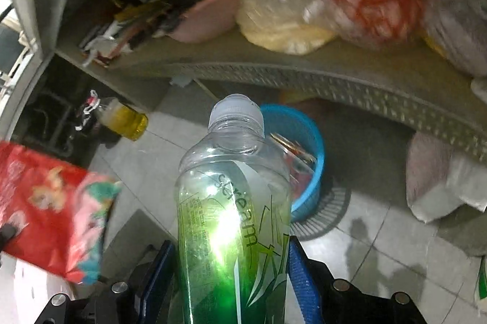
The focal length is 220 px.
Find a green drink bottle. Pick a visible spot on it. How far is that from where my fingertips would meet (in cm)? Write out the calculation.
Where the fingertips would meet: at (230, 250), depth ≈ 12.9 cm
Green drink bottle: at (234, 200), depth ≈ 9.7 cm
Ahead = object depth - fingertip depth = 9.7 - 12.9 = -3.2 cm
Right of the fingertips ≈ 0.1 cm
Down from the fingertips ≈ -3.2 cm
Total distance = √(ahead² + right² + down²) = √((-3.2)² + 0.1² + (-3.2)²) = 4.5 cm
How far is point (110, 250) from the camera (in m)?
0.951
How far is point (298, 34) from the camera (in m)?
0.233
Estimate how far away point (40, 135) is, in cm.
107.2
